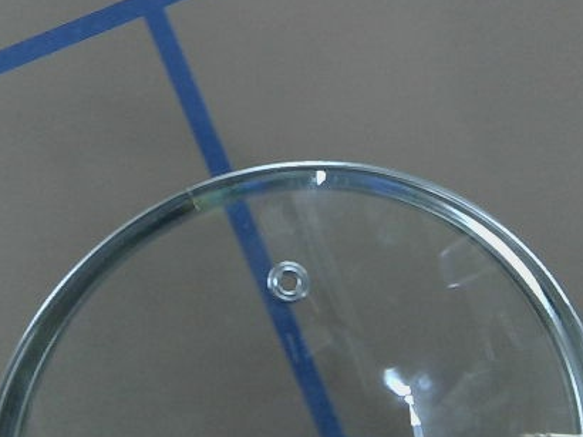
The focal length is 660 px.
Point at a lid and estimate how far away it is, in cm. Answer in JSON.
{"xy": [310, 312], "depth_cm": 27.7}
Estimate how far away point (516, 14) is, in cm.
30.0
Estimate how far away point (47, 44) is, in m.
0.30
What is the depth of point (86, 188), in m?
0.30
